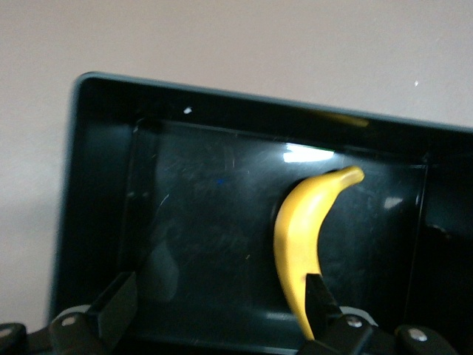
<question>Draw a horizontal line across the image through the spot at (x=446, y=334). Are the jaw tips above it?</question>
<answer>Yes.</answer>
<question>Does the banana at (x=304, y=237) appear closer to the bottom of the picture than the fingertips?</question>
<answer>No.</answer>
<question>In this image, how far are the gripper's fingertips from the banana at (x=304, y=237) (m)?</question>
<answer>0.112 m.</answer>
